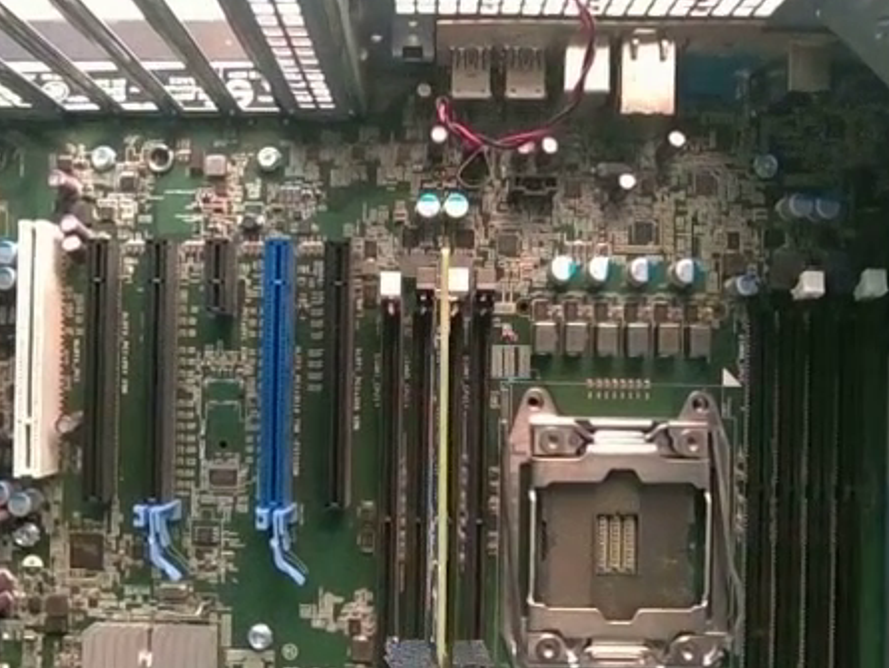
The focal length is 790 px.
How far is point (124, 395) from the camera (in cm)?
27.3
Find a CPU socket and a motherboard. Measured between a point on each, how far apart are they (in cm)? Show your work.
CPU socket: at (618, 571), depth: about 26.6 cm
Motherboard: at (317, 401), depth: about 27.1 cm
Offset in the image plane: about 11.7 cm
Depth offset = 27.1 - 26.6 = 0.5 cm
Distance = sqrt(offset in the image plane^2 + depth offset^2) = sqrt(11.7^2 + 0.5^2) = 11.7 cm
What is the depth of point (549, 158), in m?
0.27
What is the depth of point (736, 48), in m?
0.25
